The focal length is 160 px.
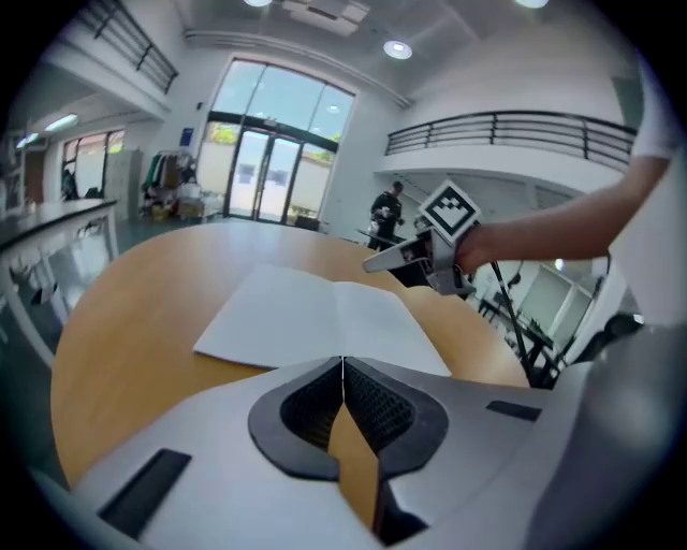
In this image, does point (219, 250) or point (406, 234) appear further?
point (406, 234)

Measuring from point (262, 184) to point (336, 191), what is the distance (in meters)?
1.886

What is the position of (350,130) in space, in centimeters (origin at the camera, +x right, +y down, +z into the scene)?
(22.7, -373.2, 324.7)

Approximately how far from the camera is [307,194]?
13.045ft

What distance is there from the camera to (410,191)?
179.99 inches

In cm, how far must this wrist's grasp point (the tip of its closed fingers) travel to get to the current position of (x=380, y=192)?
506.1

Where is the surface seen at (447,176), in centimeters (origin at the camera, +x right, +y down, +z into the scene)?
(230.0, -221.6, 282.3)

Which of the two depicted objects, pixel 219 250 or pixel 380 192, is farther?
pixel 380 192

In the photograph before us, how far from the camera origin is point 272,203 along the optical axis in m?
3.764

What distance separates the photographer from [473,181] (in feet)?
7.868

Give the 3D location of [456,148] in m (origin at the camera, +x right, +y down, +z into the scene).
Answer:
(1.947, -2.191, 1.953)

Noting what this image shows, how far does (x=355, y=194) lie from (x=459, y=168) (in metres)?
2.701

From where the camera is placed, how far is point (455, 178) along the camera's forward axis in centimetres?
274.0

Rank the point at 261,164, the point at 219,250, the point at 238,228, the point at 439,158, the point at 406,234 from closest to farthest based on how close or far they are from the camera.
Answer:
1. the point at 219,250
2. the point at 238,228
3. the point at 439,158
4. the point at 261,164
5. the point at 406,234

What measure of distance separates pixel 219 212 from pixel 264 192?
1.232 meters

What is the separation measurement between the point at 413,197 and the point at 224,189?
5.477 meters

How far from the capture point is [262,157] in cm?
312.8

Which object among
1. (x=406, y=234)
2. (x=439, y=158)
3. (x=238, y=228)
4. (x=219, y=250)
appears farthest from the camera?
(x=406, y=234)

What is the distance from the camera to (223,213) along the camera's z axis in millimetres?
3357

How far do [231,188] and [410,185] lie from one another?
5.019 meters

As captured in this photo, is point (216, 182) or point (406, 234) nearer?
point (216, 182)

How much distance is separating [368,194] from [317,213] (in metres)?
1.549

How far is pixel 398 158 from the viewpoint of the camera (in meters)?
3.169

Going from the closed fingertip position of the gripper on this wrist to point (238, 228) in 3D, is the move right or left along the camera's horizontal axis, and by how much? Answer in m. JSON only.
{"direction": "left", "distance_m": 0.354}

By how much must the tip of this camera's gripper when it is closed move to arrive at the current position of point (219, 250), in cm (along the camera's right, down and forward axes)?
(-27.7, -11.4, 19.6)

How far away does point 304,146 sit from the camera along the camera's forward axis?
3.335m
